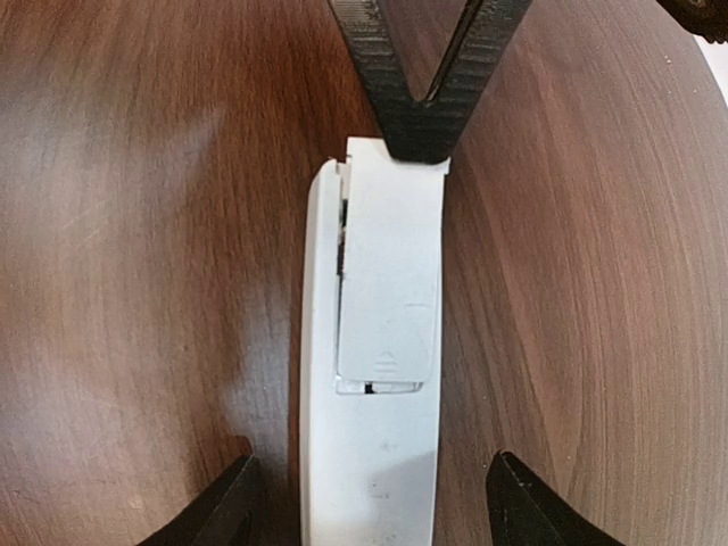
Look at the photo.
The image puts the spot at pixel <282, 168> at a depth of 0.115 m.
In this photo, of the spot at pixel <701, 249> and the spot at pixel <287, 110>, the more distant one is the spot at pixel <701, 249>.
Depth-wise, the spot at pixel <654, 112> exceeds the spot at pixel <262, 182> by 0.094 m.
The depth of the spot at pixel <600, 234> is 0.158 m.
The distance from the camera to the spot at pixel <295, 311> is 0.110 m.
